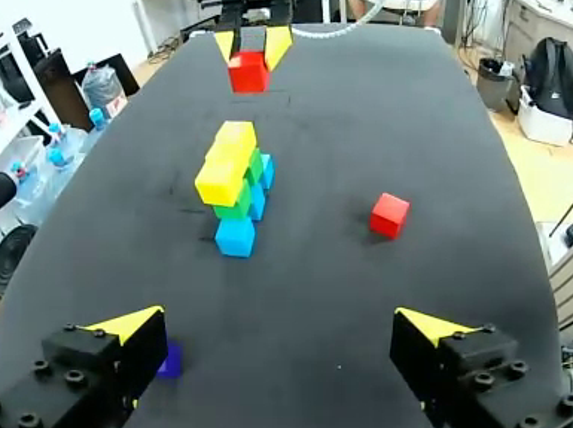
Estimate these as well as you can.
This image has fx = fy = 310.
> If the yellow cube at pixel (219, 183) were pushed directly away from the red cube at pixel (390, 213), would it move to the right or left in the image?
left
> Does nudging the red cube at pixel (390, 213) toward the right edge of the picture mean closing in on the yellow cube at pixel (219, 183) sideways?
no
